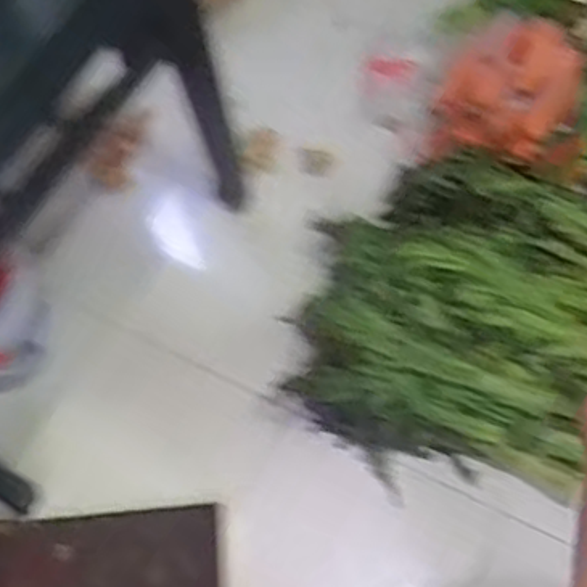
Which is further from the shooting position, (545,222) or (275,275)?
(275,275)

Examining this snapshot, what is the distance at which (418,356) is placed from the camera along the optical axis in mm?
1446

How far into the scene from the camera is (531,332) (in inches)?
56.81

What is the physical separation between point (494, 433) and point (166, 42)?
783mm

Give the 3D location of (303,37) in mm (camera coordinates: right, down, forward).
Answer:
(21, -544, 1957)

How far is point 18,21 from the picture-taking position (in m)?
1.18

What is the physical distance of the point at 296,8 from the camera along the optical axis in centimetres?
194.8

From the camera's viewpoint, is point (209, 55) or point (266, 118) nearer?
point (209, 55)

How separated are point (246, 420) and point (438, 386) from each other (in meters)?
0.33

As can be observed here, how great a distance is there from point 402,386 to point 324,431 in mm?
158

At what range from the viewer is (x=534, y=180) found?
1.54 m

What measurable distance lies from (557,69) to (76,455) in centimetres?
103.3

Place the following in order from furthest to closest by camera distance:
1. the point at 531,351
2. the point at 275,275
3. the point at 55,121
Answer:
the point at 275,275
the point at 531,351
the point at 55,121

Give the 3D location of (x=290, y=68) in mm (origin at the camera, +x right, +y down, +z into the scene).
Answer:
(-7, -475, 1942)

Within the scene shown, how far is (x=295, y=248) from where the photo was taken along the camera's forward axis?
176.4 centimetres

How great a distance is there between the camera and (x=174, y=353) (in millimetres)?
1608

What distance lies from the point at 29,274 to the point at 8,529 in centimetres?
44.3

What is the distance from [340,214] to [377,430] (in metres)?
0.43

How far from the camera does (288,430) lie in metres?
1.52

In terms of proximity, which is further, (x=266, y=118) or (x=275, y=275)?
(x=266, y=118)

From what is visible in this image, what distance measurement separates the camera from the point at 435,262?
1.51m

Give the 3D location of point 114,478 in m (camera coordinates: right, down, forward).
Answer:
(-0.292, 0.303, 1.509)

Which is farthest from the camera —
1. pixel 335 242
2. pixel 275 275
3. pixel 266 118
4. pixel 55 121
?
pixel 266 118
